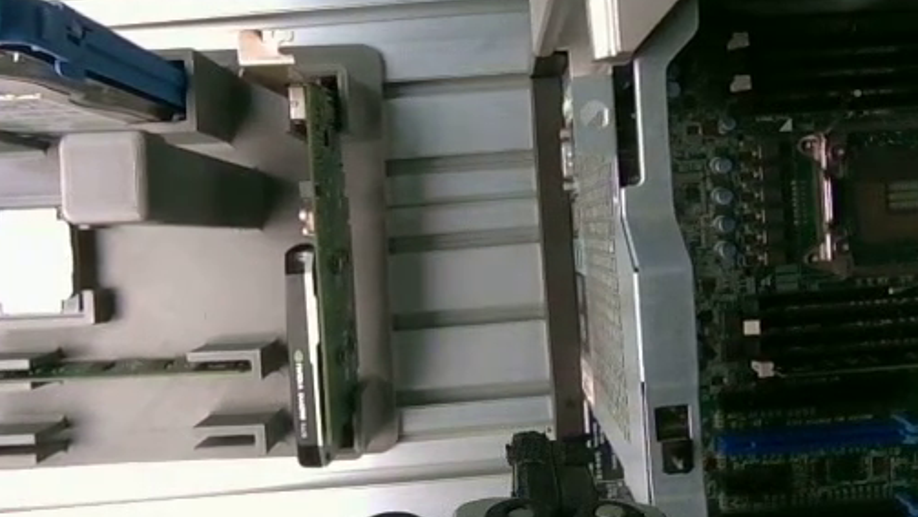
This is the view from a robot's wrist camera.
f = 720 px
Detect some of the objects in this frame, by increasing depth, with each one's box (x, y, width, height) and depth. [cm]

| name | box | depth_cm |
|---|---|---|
| green motherboard | [287, 79, 73, 387] | 29.0 |
| green circuit board | [292, 79, 68, 359] | 30.2 |

